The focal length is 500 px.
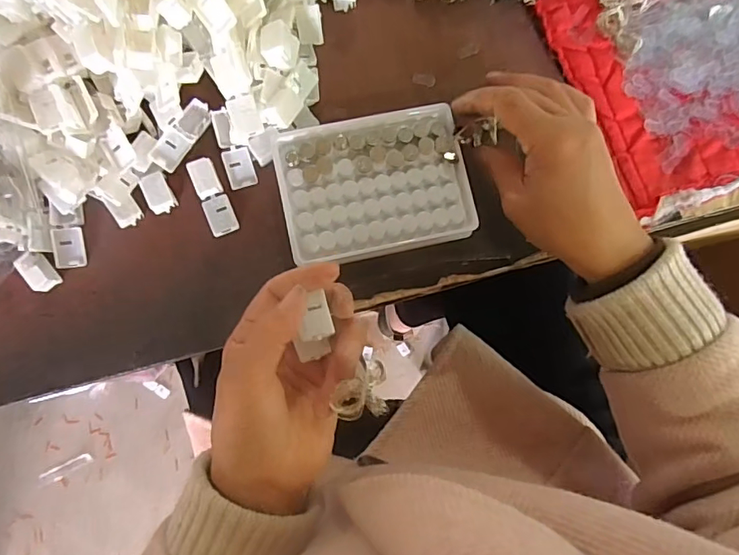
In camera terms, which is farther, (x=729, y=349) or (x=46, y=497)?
(x=46, y=497)

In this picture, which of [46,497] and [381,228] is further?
[46,497]

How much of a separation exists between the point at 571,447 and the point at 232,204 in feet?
1.064

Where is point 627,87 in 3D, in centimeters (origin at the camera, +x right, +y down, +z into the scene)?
(20.2, -14.9, 39.2)

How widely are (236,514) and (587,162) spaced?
0.900ft

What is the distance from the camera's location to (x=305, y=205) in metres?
0.344

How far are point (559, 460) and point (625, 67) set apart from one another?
0.314 meters

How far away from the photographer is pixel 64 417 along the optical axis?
3.275 ft

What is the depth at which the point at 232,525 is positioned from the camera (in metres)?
0.259

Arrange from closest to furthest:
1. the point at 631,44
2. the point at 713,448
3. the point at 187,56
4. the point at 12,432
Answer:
the point at 713,448 → the point at 187,56 → the point at 631,44 → the point at 12,432

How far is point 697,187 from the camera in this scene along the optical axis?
1.264ft

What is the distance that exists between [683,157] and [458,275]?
0.200m

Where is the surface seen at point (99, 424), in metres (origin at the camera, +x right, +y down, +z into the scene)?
(-0.549, 0.299, 1.009)

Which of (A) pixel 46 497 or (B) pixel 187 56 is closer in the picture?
(B) pixel 187 56

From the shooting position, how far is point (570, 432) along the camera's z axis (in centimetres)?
40.3

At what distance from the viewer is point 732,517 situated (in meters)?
0.280

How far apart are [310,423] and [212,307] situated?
124 mm

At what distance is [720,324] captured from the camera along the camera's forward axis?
29.1 cm

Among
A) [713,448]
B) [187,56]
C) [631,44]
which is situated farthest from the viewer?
[631,44]

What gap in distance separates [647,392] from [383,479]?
173mm

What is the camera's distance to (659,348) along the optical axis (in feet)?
0.953

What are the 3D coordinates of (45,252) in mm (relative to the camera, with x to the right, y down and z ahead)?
(-227, -17, 347)

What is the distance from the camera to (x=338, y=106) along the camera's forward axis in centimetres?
38.0
